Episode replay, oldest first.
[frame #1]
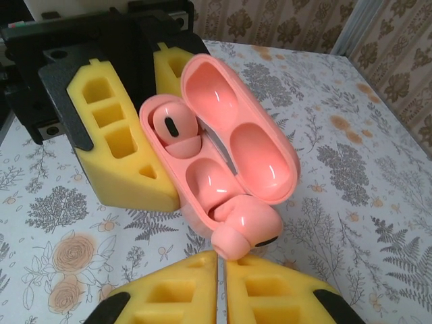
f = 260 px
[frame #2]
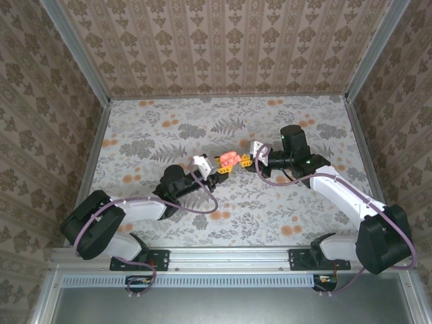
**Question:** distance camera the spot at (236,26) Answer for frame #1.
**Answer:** 689 millimetres

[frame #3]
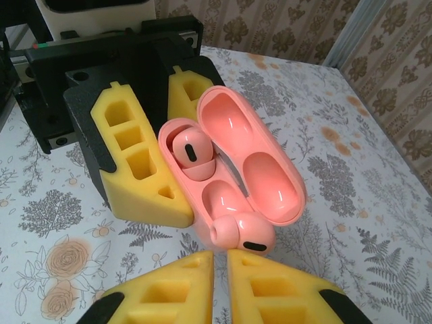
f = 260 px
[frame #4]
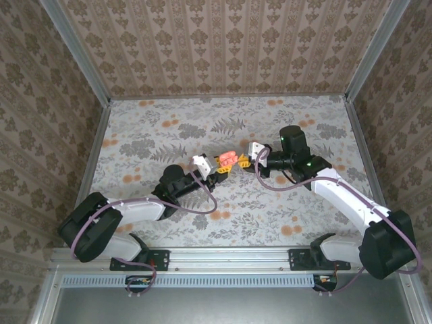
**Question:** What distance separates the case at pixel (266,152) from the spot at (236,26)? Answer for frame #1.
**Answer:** 696 millimetres

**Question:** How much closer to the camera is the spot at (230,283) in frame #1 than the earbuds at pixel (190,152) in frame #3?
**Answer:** 32 millimetres

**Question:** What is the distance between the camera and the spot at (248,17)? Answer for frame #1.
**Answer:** 675 millimetres

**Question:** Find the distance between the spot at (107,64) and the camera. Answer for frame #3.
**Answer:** 126 millimetres

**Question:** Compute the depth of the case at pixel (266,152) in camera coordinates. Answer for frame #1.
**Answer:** 89 millimetres

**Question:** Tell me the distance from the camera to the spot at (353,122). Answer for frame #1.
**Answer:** 523 millimetres

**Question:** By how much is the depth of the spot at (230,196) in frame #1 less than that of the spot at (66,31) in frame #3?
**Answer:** 32 millimetres

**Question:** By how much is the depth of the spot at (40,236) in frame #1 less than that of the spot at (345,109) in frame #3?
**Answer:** 331 millimetres

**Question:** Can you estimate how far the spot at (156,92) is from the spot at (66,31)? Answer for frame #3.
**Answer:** 50 millimetres

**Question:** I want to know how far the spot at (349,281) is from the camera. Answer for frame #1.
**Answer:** 310 millimetres

